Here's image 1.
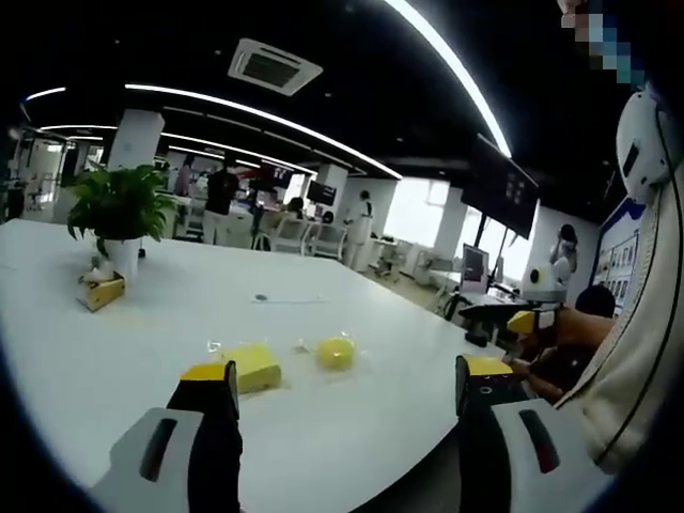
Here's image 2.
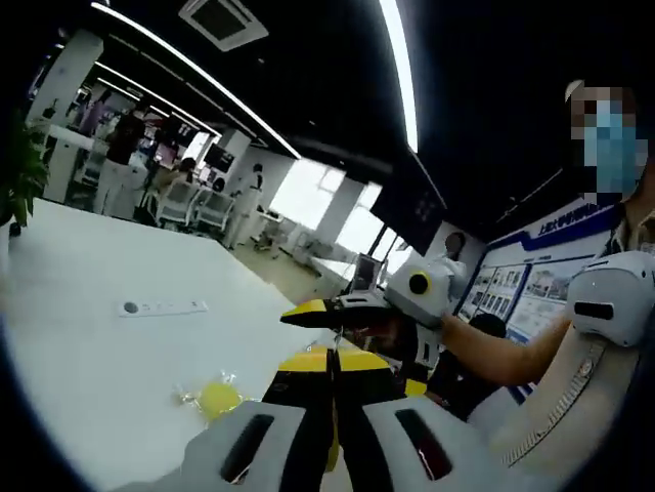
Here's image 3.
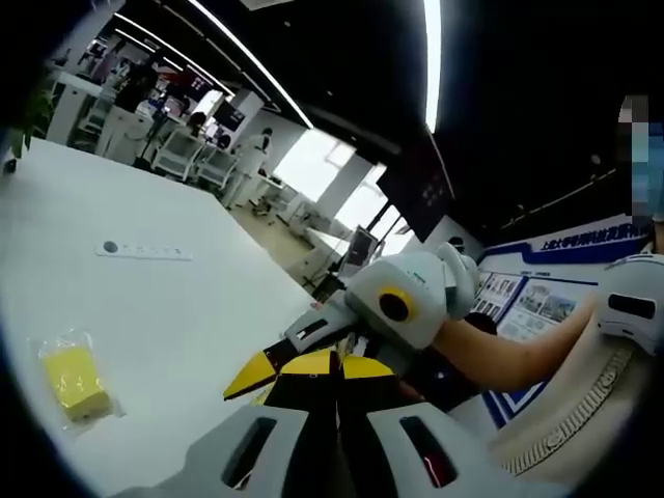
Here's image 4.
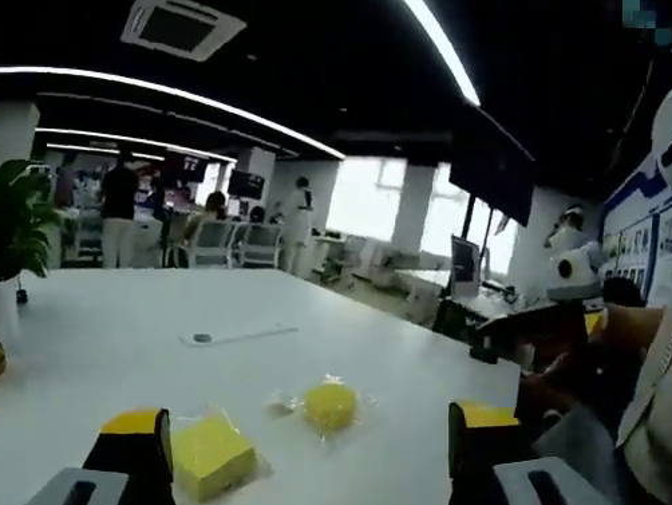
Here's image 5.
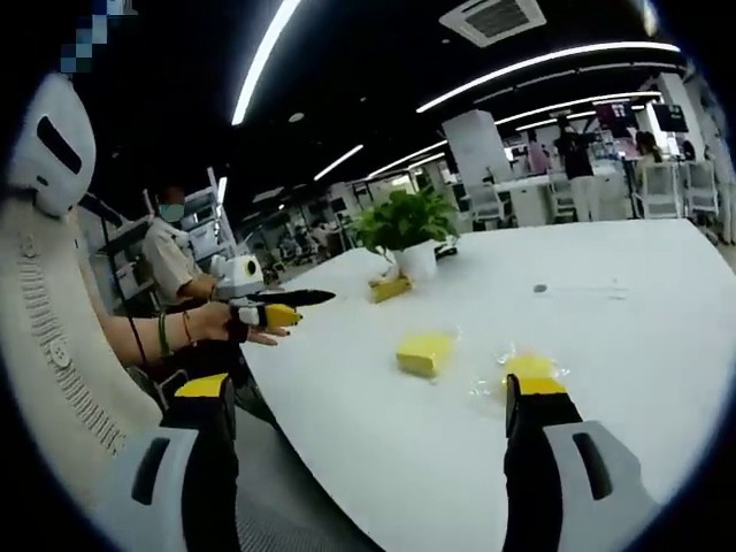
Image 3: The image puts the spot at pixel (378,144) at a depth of 4.01 metres.
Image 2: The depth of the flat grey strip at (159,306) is 0.42 metres.
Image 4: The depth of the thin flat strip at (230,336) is 0.58 metres.
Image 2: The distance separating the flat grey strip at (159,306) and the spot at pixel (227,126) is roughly 7.08 metres.
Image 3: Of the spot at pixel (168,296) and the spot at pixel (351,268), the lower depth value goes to the spot at pixel (168,296).
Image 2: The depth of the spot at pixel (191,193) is 2.19 metres.
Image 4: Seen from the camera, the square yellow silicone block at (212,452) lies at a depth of 0.22 metres.
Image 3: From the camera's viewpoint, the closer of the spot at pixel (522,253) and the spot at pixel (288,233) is the spot at pixel (522,253).
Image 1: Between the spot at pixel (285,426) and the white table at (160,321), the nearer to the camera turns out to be the spot at pixel (285,426).
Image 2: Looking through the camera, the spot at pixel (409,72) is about 1.26 metres away.
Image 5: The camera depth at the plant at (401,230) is 0.73 metres.
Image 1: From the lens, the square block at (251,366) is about 0.31 metres away.
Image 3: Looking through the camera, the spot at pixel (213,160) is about 2.62 metres away.
